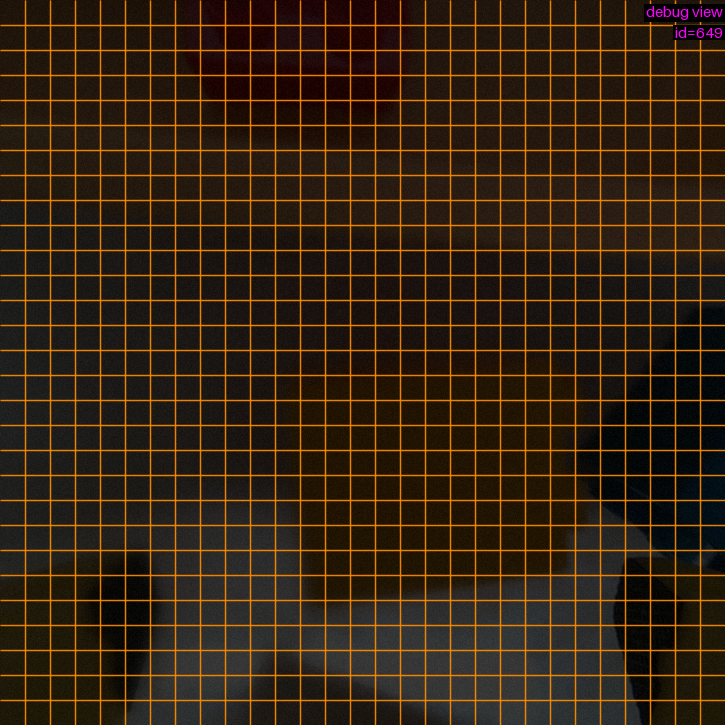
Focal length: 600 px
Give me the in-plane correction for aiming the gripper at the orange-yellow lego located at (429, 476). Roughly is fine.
right: 1 cm / up: 2 cm

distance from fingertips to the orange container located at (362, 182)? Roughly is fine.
about 7 cm

